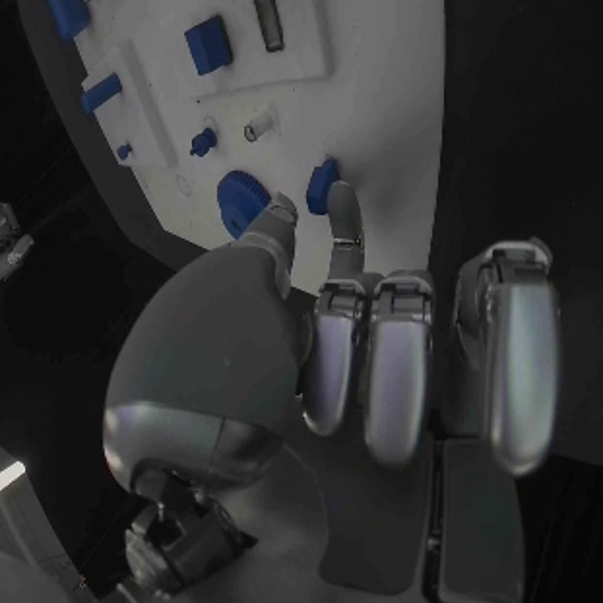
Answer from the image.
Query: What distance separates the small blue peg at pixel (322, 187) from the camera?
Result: That's 5.1 in.
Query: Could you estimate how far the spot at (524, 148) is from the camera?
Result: The depth is 3.2 in.
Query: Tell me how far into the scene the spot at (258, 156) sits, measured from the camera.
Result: I'd say 6.6 in.
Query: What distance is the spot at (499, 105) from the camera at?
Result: About 3.0 in.
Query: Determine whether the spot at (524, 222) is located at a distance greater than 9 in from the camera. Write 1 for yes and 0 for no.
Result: 0
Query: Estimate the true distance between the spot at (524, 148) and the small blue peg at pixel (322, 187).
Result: I'd say 3.9 in.
